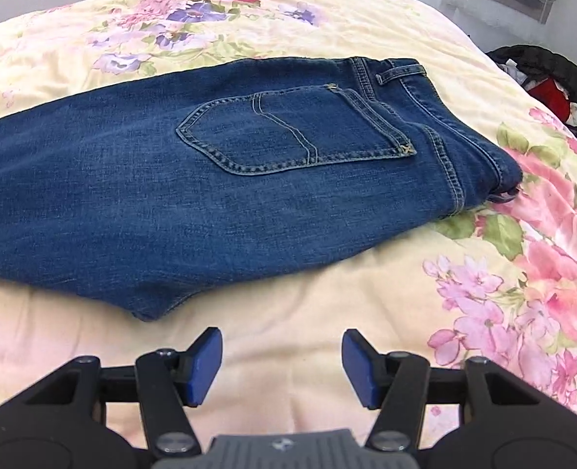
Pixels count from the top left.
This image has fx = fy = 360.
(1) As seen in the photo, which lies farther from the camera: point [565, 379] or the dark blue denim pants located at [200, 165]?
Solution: the dark blue denim pants located at [200, 165]
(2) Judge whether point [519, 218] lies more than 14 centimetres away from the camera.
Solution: yes
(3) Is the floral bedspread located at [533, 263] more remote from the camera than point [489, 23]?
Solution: no
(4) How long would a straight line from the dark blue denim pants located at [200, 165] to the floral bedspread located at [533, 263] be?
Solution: 10.6 inches
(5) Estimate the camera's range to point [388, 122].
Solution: 11.3 inches
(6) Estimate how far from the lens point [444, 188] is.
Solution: 10.0 inches
